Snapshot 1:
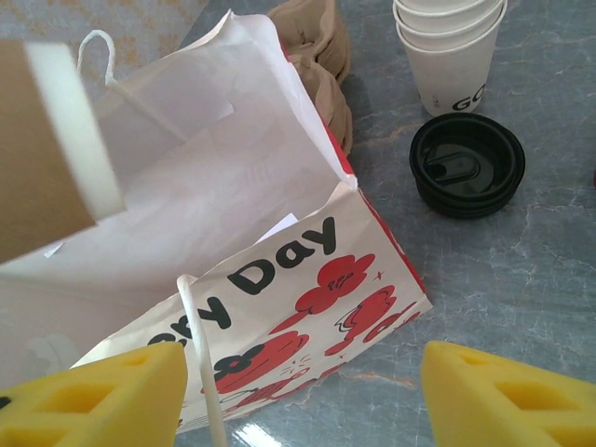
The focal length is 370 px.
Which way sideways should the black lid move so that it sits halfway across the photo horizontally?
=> left
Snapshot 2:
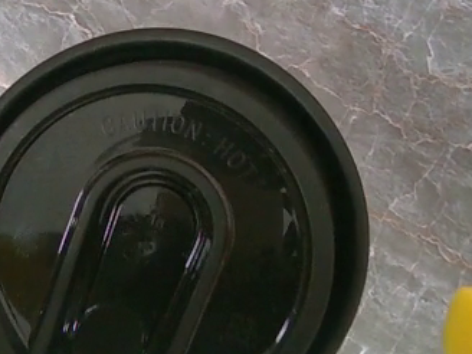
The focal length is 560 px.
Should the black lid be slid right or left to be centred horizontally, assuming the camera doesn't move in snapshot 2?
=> right
